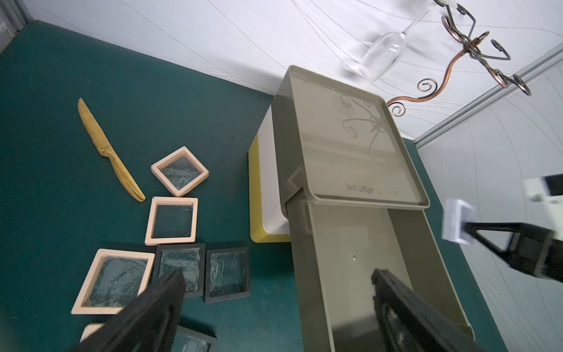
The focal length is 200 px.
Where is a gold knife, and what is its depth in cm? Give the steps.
Pixel: (100, 141)
Endpoints: (77, 105), (139, 201)
Span in pixels = √((139 - 77)² + (201 - 105)²) = 114 px
Actual span ≈ 20.4 cm
Depth = focal length · actual span / span in pixels = 200 · 20.4 / 114 = 35.8 cm
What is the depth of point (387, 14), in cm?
42.1
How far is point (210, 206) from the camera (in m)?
0.362
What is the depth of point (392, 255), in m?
0.290
